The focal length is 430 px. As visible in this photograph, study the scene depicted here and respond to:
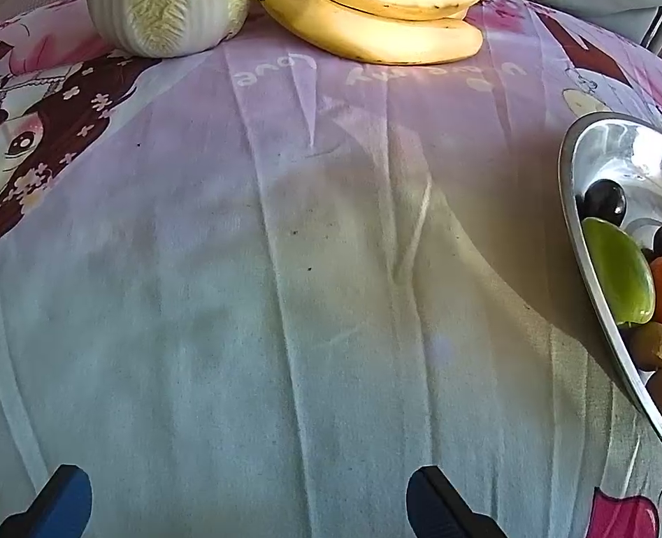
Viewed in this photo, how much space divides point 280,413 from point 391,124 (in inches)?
6.65

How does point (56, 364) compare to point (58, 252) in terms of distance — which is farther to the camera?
point (58, 252)

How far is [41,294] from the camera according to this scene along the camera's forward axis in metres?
0.165

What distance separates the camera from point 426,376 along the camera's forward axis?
16.0cm

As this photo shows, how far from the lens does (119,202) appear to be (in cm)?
19.3

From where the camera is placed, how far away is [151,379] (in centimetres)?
15.0

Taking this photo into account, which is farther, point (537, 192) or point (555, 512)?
point (537, 192)

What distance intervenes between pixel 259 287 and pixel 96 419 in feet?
0.279

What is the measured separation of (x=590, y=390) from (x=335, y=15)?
0.838ft

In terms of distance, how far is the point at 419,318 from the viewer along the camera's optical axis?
173mm

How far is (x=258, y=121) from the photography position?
0.737 feet

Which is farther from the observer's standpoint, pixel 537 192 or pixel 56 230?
pixel 537 192

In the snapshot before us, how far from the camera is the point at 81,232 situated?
0.183m

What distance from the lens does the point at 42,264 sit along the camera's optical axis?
0.568 ft

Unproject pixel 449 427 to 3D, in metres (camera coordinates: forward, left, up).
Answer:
(0.149, -0.046, -0.057)

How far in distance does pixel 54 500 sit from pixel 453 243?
18.3 centimetres

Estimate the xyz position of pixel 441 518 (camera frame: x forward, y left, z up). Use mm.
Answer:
(87, -29, -56)

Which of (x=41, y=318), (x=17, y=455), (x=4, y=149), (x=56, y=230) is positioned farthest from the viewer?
(x=4, y=149)

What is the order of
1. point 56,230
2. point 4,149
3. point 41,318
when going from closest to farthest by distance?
point 41,318 < point 56,230 < point 4,149

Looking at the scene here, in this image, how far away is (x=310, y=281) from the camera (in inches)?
7.02

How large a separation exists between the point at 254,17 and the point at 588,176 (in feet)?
0.838

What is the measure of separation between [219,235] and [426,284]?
93 millimetres

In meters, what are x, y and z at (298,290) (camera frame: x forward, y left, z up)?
(0.175, 0.013, -0.009)
